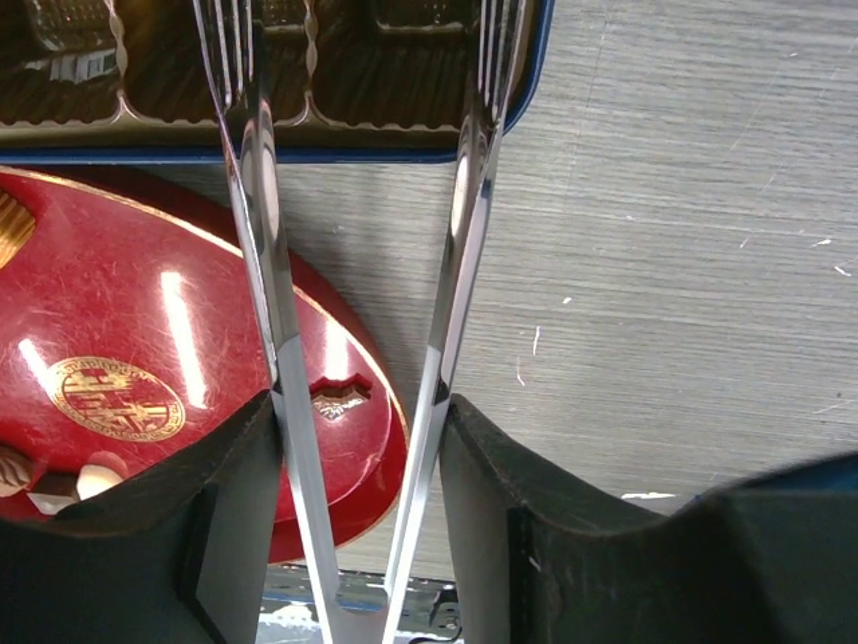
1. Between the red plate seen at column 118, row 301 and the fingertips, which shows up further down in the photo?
the fingertips
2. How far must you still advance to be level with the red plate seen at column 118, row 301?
8.4 cm
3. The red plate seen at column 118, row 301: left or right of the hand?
left
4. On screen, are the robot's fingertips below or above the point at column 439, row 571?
above
